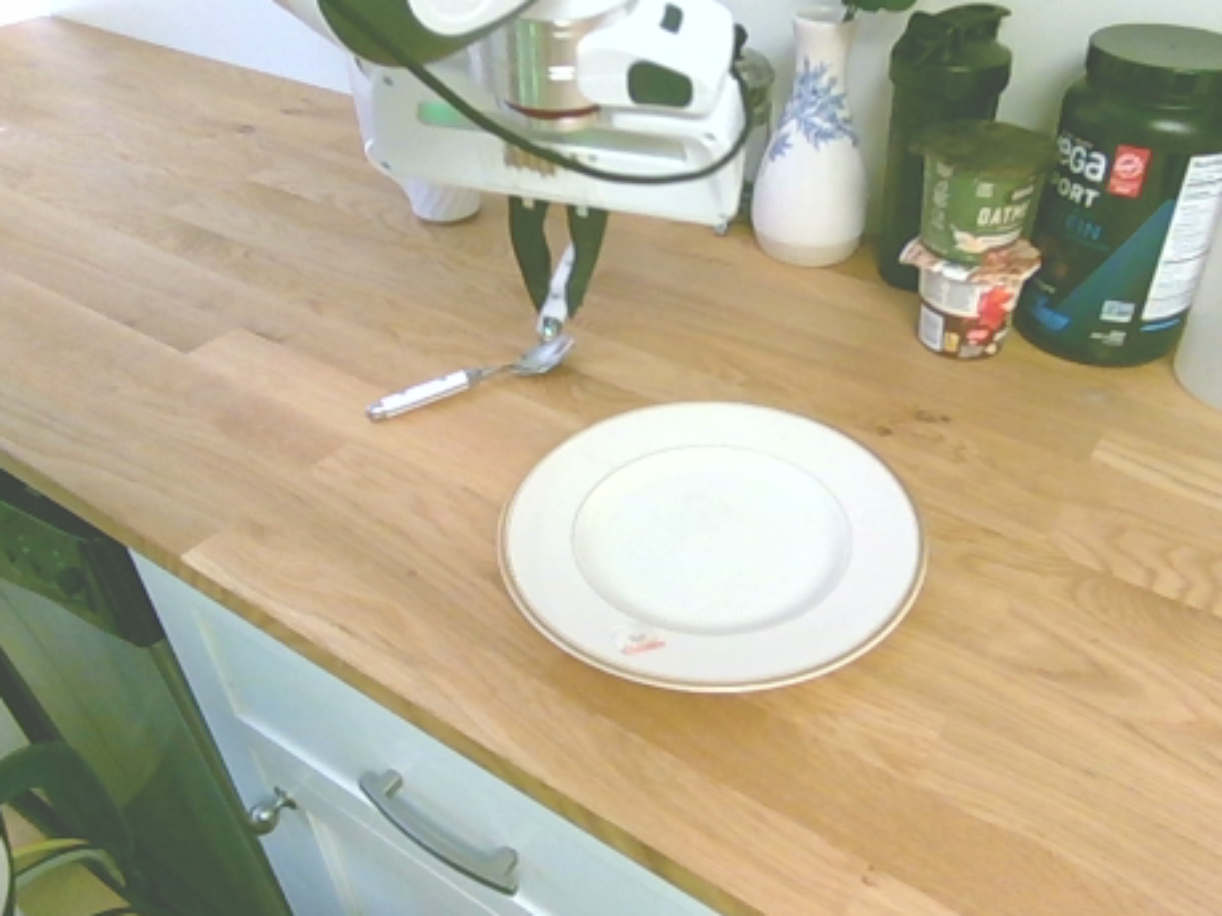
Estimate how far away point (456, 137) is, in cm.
54.5
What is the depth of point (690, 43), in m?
0.491
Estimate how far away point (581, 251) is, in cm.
60.0
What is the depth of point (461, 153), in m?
0.552
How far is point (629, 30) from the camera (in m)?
0.480
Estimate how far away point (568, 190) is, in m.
0.558
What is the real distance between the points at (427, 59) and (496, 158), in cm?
14.8
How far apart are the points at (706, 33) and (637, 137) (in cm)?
6.0
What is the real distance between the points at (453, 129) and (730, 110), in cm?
14.3
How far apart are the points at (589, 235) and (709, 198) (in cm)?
8.0
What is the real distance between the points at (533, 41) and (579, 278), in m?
0.172
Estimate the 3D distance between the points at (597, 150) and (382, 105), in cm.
11.3
